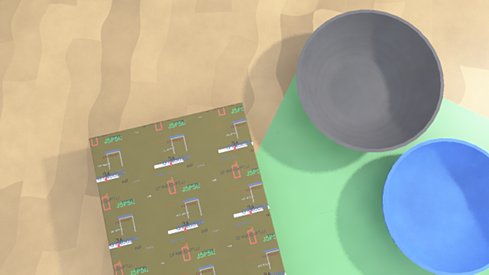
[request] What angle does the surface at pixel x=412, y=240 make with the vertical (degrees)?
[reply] 56
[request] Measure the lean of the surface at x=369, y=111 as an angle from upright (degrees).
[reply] 89
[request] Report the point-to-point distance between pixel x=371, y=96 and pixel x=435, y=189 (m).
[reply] 0.109
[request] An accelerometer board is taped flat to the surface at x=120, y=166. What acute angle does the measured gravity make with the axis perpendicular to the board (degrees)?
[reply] 0
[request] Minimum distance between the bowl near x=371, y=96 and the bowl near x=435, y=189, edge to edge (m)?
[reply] 0.007
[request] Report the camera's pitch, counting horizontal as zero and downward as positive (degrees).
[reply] 81
